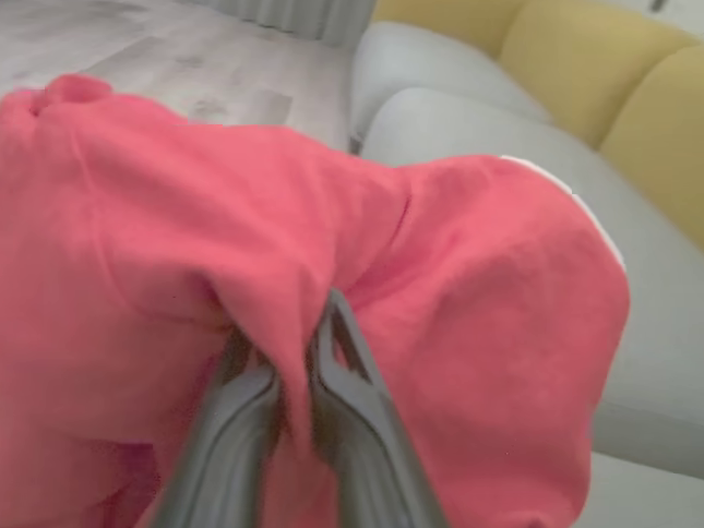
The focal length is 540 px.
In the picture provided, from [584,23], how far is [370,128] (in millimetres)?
920

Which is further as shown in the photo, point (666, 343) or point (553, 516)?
point (666, 343)

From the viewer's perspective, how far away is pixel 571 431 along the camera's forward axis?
133mm

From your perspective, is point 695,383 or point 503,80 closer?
point 695,383

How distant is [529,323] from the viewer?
0.131m

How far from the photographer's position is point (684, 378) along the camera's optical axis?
0.615 meters

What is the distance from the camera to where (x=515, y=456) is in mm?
131

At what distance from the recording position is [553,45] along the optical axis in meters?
1.982

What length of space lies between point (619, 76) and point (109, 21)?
6.874 ft

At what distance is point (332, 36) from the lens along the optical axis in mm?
3339

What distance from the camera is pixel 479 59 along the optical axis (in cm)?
209.2

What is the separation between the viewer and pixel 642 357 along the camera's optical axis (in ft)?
2.024

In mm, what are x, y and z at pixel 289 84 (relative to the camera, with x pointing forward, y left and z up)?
(2326, 276, 791)

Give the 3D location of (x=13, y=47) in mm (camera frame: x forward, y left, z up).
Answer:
(1701, 1164, 751)

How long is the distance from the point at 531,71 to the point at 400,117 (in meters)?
1.101

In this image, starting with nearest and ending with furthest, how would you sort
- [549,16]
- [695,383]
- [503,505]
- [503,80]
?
[503,505], [695,383], [503,80], [549,16]

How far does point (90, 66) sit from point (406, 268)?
78.90 inches
